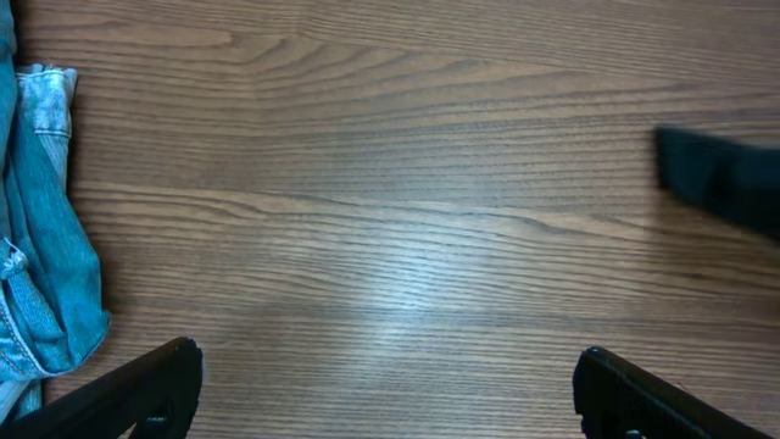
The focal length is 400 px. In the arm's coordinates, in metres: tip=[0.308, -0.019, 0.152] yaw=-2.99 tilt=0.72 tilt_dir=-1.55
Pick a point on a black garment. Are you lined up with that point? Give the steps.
Black garment: pixel (719, 183)
Spot straight below the gripper: (359, 337)
Offset right in the image ≈ 0.257 m
Offset up in the image ≈ 0.108 m
Image right, in the arm's axes = (cos(yaw), sin(yaw)) = (cos(-2.99), sin(-2.99)) = (-0.989, -0.151)
Image up, in the arm's axes = (-sin(yaw), cos(yaw)) = (0.151, -0.989)
Move = offset right × image right + offset up × image up = 0.257 × (-0.989, -0.151) + 0.108 × (0.151, -0.989) = (-0.238, -0.146) m
Goal = tip + move = (0.308, -0.019) + (-0.238, -0.146) = (0.070, -0.165) m
Length of the move = √((-0.238)² + (-0.146)²) = 0.279 m
Lined up (within 0.02 m)? 0.279 ≥ 0.02, so no
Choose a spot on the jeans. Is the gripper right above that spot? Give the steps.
Jeans: pixel (37, 244)
Spot straight below the gripper: (359, 337)
Offset right in the image ≈ -0.175 m
Offset up in the image ≈ 0.047 m
Image right, in the arm's axes = (cos(yaw), sin(yaw)) = (cos(-2.99), sin(-2.99)) = (-0.989, -0.151)
Image up, in the arm's axes = (-sin(yaw), cos(yaw)) = (0.151, -0.989)
Move = offset right × image right + offset up × image up = -0.175 × (-0.989, -0.151) + 0.047 × (0.151, -0.989) = (0.180, -0.020) m
Goal = tip + move = (0.308, -0.019) + (0.180, -0.020) = (0.488, -0.039) m
Length of the move = √(0.180² + (-0.020)²) = 0.181 m
Lined up (within 0.02 m)? 0.181 ≥ 0.02, so no
